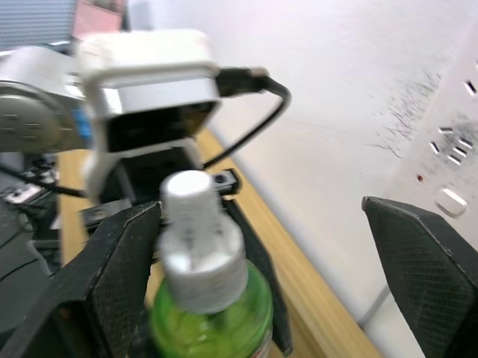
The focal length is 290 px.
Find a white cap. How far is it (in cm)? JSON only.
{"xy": [202, 242], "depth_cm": 9.0}
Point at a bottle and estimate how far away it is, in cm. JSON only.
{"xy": [213, 305], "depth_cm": 9.4}
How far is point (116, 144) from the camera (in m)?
0.12
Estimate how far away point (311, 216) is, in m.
0.39
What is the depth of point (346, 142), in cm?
30.1
